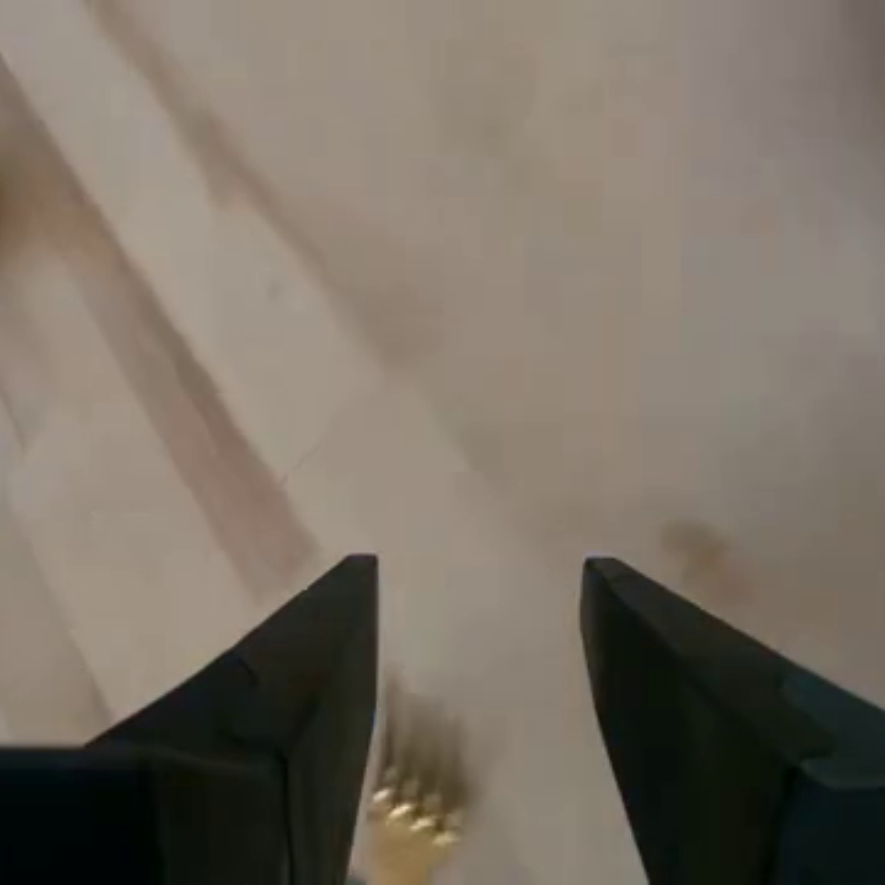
1. Which way should you move, and how far in each direction, so you point directly at the gold fork (cm)? Leave out the unit. Count right and up as positive.
[-0.9, -8.8]
2. What advance is still needed to bring the fingertips level with the gold fork (cm)? Leave out the unit.
5.3
